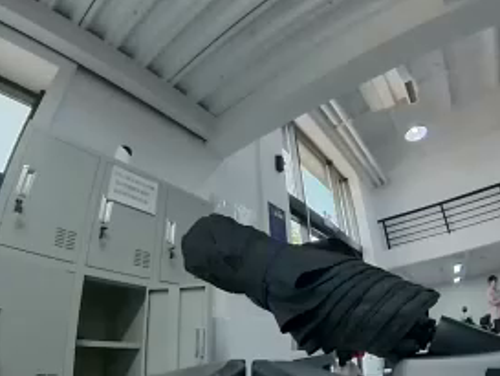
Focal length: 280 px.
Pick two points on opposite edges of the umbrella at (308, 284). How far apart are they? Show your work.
True span ≈ 7.1 cm
Opposite edges: (292, 336), (319, 249)
Span in pixels = √((319 − 292)² + (336 − 249)²) = 91 px
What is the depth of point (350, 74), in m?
1.512
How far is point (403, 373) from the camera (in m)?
0.137
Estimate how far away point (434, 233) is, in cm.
544.1
